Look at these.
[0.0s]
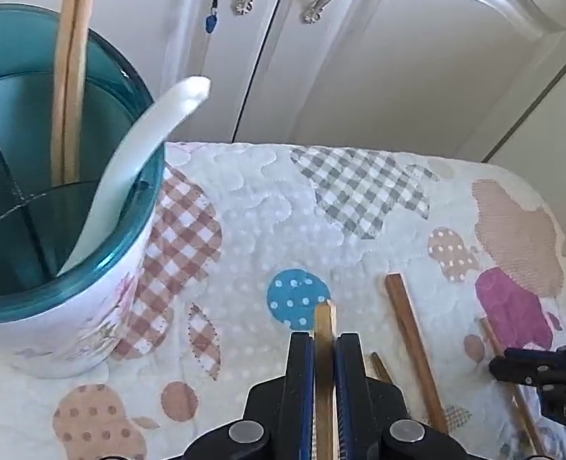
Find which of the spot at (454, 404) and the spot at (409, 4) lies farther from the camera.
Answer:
the spot at (409, 4)
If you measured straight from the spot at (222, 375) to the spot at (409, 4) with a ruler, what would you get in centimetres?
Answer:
41.5 centimeters
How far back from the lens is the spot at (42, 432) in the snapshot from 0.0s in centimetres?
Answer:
18.2 centimeters
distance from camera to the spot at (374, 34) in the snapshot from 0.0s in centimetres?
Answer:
45.3 centimeters
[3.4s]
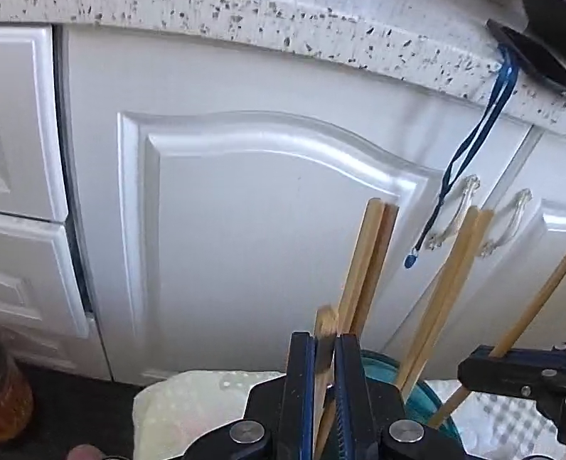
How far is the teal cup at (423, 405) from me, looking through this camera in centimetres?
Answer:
23.2 centimeters
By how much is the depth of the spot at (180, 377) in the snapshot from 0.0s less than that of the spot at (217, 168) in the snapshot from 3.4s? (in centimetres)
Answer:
19.3 centimeters
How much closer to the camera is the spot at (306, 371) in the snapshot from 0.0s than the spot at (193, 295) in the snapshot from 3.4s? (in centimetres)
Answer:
45.6 centimeters
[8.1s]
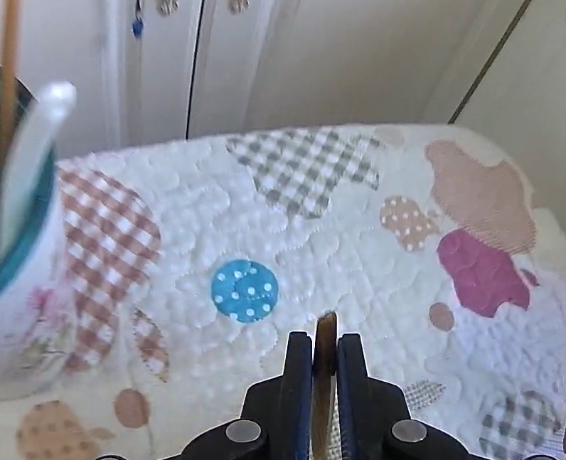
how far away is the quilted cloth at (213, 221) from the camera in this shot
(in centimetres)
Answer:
28.7 centimeters
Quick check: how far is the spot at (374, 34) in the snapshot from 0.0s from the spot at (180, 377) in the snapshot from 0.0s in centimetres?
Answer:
40.9 centimeters
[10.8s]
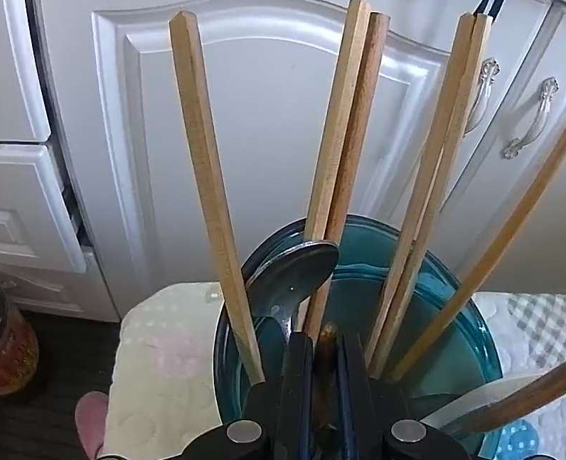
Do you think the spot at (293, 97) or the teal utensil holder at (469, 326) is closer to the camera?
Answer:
the teal utensil holder at (469, 326)
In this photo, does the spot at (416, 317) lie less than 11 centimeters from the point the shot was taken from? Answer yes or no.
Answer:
no
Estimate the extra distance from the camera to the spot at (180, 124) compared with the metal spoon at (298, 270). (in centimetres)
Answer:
25.5 centimeters
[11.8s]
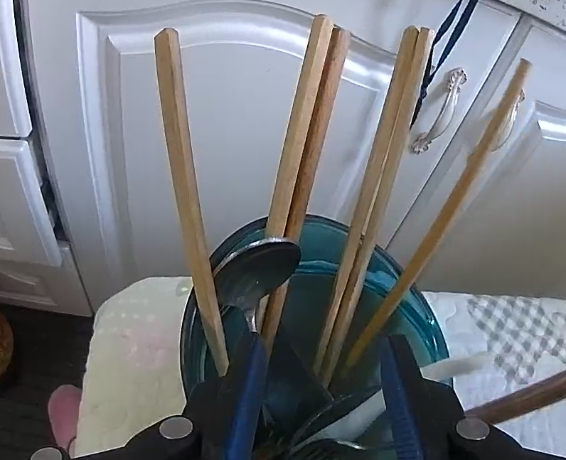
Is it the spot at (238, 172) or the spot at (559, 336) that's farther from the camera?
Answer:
the spot at (238, 172)
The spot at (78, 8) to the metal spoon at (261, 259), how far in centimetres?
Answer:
30.3 centimeters
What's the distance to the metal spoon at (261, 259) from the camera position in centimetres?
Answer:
16.8 centimeters
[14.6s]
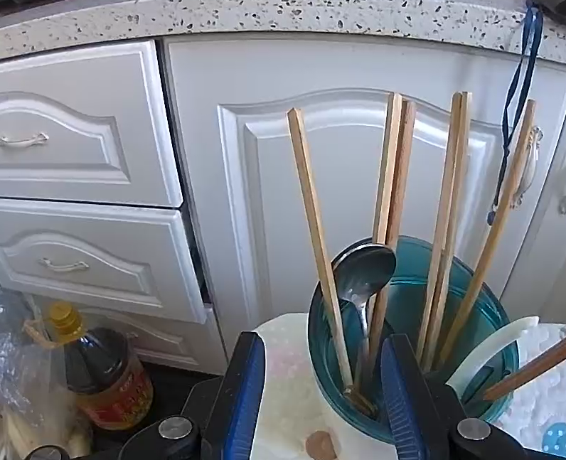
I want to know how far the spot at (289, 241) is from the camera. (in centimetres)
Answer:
58.2 centimeters
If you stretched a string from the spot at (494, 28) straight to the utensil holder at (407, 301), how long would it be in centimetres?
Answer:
26.5 centimeters
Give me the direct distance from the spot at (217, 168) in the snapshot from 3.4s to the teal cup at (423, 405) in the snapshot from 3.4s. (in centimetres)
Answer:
28.3 centimeters
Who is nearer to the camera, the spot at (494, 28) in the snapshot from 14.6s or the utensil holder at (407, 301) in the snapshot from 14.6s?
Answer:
the utensil holder at (407, 301) in the snapshot from 14.6s
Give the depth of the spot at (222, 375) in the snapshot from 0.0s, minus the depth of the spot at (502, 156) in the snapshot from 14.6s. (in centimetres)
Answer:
-20.7 centimeters
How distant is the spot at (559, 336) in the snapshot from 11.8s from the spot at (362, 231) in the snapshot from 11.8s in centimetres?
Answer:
29.8 centimeters
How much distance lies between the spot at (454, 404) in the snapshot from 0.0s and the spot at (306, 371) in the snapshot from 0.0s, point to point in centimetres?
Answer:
20.4 centimeters
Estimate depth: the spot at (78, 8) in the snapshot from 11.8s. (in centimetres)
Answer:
31.5 centimeters
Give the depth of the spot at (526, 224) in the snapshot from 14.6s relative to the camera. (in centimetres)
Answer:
49.1 centimeters
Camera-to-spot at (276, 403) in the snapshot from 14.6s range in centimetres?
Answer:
33.1 centimeters
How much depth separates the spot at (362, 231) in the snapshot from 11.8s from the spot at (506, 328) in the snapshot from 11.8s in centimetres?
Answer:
15.6 centimeters
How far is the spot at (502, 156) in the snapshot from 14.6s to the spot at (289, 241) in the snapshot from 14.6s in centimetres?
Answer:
29.0 centimeters
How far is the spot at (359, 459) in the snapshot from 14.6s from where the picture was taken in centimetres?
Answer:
24.1 centimeters
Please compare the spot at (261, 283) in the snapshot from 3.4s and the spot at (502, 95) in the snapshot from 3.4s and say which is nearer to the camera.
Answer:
the spot at (502, 95) in the snapshot from 3.4s
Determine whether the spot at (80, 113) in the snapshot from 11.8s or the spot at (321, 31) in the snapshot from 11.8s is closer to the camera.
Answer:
the spot at (321, 31) in the snapshot from 11.8s
